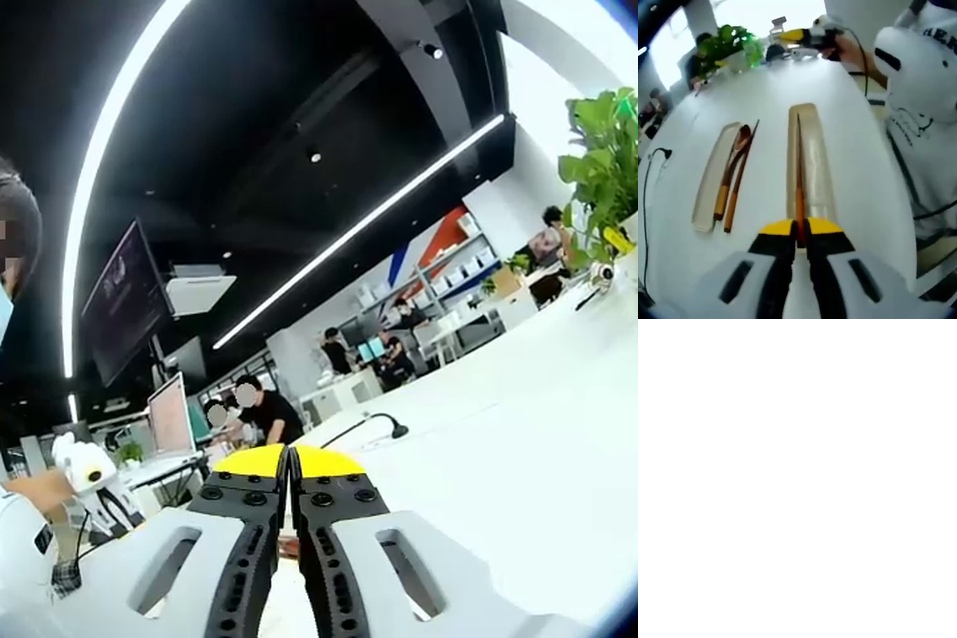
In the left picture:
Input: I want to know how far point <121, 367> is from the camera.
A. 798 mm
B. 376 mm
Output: A. 798 mm
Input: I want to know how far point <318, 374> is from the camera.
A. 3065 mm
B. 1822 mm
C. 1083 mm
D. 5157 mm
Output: D. 5157 mm
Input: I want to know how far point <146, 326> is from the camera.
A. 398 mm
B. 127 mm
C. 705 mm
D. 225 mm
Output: C. 705 mm
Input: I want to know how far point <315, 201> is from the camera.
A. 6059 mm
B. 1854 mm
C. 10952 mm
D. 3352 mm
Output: D. 3352 mm
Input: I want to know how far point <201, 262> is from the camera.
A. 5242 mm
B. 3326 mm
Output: B. 3326 mm
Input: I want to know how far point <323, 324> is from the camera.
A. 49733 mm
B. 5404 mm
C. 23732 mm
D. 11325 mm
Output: B. 5404 mm
